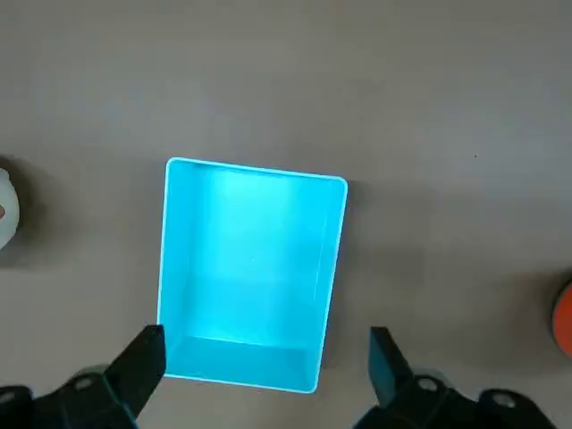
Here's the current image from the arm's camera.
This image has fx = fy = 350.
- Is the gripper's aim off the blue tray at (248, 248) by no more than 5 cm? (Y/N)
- N
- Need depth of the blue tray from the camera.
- 57.3 cm
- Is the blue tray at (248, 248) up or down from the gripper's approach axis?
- down
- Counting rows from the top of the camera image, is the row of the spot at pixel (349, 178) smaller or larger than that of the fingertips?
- smaller
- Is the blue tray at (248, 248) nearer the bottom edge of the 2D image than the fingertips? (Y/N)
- N
